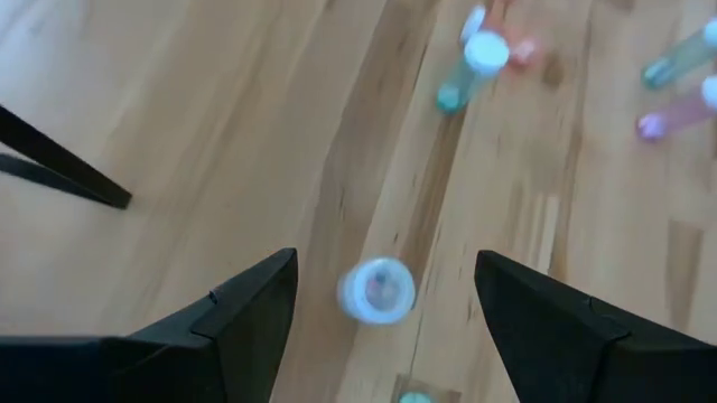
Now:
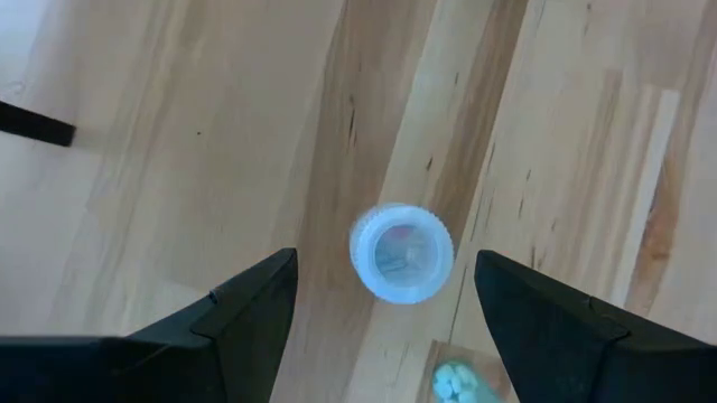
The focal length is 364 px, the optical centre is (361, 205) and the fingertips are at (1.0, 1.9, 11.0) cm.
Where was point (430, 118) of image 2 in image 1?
[395, 207]
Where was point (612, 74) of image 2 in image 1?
[516, 184]
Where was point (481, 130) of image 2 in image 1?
[430, 217]
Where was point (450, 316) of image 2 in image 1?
[411, 353]
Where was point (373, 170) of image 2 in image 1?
[355, 240]
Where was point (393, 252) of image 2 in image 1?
[372, 296]
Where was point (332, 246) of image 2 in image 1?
[323, 295]
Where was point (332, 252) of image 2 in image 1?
[323, 299]
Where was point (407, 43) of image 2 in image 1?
[381, 152]
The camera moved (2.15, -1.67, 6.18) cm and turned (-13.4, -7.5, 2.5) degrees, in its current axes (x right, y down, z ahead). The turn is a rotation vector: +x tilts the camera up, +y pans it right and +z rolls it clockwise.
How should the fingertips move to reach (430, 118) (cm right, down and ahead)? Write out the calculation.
Same point in image 1: (395, 207)
Lens distortion: small, but the parallax is too slight for a reliable depth
Depth by eye ≈ 17.6 cm
Right of the camera = (x - centre x) * depth / focal length = (430 - 361) * 17.6 / 364 = 3.3 cm
Down from the camera = (y - centre y) * depth / focal length = (118 - 205) * 17.6 / 364 = -4.2 cm
From the fingertips = (right, down, depth) - fingertips = (3.3, -4.2, 17.6) - (1.0, 1.9, 11.0) = (2.3, -6.1, 6.6) cm
Is that point where the fingertips would close? no
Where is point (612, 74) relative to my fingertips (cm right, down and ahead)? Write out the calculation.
Same point in image 1: (516, 184)
Lens distortion: small, but the parallax is too slight for a reliable depth
Depth by eye ≈ 18.0 cm
Right of the camera ≈ 12.6 cm
Down from the camera ≈ -6.6 cm
From the fingertips = (right, down, depth) - fingertips = (12.6, -6.6, 18.0) - (1.0, 1.9, 11.0) = (11.6, -8.5, 7.0) cm
Is that point where the fingertips would close? no
